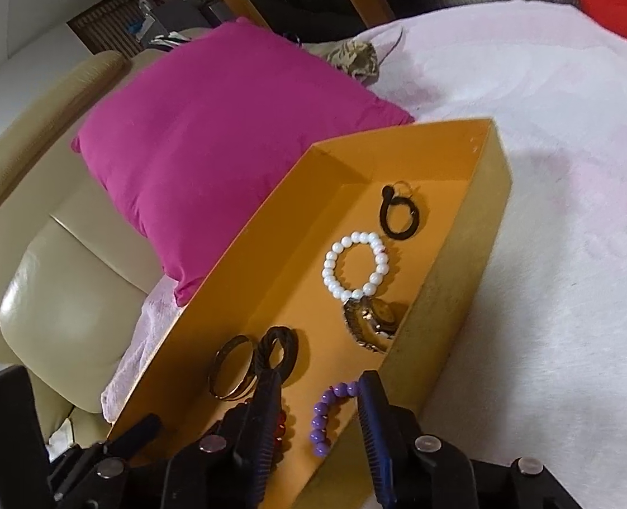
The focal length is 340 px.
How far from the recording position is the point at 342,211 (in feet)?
1.131

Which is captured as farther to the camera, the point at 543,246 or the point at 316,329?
the point at 316,329

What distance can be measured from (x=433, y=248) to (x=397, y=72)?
386 mm

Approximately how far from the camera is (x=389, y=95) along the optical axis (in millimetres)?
511

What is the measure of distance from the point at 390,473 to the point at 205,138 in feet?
1.295

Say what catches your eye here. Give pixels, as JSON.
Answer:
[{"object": "bedspread", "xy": [616, 286]}]

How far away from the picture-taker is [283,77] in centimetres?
41.6

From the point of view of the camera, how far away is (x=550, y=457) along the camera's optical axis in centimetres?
11.3

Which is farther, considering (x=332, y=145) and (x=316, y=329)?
(x=332, y=145)

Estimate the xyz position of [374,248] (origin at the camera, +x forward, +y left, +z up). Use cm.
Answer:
(26.4, -4.7, 0.5)

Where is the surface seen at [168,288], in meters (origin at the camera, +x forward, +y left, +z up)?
(0.455, 0.205, -0.045)

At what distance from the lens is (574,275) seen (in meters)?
0.168

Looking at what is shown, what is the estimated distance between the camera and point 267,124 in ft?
1.289

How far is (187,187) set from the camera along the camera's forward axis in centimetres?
37.4

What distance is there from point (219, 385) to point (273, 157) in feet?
0.838

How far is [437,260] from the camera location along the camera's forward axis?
0.528 ft

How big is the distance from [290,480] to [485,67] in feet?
1.771

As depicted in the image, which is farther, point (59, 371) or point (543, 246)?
point (59, 371)
